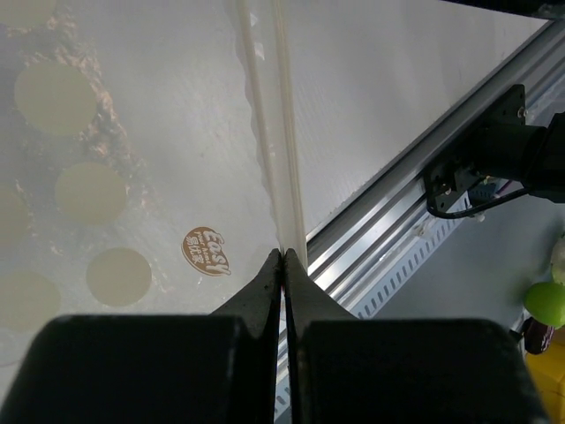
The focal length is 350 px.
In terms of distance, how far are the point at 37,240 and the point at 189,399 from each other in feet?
0.68

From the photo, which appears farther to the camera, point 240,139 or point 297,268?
point 240,139

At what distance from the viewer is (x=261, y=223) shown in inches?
10.79

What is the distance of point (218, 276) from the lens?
0.867ft

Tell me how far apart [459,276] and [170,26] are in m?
0.48

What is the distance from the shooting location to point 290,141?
26.5 centimetres

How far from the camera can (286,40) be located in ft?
0.79

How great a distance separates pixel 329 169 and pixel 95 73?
18.7 centimetres

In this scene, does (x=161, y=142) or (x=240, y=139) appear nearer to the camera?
(x=161, y=142)

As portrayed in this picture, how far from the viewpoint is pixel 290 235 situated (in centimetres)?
29.3

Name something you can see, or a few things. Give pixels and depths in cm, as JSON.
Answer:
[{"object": "zip-top bag", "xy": [133, 142], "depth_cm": 20.4}]

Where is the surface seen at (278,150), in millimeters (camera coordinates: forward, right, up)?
(265, -4, 44)

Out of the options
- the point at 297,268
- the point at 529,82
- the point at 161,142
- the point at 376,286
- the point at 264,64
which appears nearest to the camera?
the point at 297,268

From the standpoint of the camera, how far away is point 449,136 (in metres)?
0.39

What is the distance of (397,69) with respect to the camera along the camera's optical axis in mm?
313

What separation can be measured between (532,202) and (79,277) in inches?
25.55

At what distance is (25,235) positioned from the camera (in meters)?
0.19

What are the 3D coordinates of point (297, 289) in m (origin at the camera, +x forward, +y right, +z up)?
(0.097, 0.004, -0.023)
